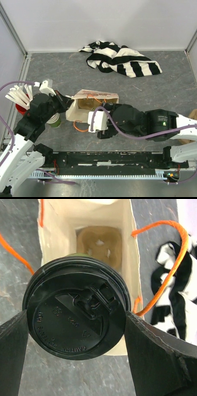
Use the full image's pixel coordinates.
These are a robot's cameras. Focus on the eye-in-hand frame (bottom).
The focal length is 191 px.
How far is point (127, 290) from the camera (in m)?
0.148
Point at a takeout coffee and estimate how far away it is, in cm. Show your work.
Pixel: (75, 312)
Edge pixels: (62, 358), (88, 256)
Span in pixels = √((88 - 62)² + (358 - 256)²) = 105 px
True span ≈ 8.6 cm
Depth = focal length × true span / span in pixels = 191 × 8.6 / 105 = 15.6 cm
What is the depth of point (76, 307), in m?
0.144
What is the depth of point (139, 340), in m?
0.108
